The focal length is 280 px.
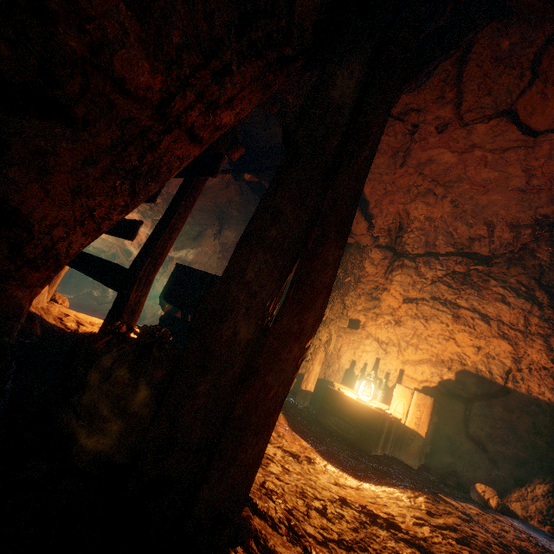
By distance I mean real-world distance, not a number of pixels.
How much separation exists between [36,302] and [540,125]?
21.5 ft

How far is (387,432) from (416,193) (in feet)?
13.5

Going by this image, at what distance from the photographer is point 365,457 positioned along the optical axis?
157 inches

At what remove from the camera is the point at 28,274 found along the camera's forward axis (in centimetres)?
131

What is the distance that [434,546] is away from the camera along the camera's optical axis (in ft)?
6.37

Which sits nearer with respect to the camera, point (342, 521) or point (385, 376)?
point (342, 521)

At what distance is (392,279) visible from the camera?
19.3 feet

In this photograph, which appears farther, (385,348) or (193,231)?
(193,231)

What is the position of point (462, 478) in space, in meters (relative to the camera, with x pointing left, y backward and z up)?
(-2.85, -4.25, -3.09)

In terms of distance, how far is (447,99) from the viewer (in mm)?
3516

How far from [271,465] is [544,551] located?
2.57 metres

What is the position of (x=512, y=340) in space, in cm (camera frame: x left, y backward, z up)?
(-397, -468, -107)

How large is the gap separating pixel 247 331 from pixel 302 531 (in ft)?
4.18

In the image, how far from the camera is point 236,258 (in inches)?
56.0

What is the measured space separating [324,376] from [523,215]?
4.93 meters

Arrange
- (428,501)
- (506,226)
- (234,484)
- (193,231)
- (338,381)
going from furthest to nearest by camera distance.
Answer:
(193,231) → (338,381) → (506,226) → (428,501) → (234,484)

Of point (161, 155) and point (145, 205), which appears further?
point (145, 205)

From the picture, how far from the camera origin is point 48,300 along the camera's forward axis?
4.32 metres

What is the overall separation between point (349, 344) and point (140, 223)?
4.92m

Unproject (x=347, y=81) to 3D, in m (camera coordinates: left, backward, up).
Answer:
(-0.42, -1.66, 1.17)

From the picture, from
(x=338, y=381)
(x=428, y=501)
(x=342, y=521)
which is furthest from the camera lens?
(x=338, y=381)

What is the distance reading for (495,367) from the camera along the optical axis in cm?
468

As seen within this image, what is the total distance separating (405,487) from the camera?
2830 millimetres
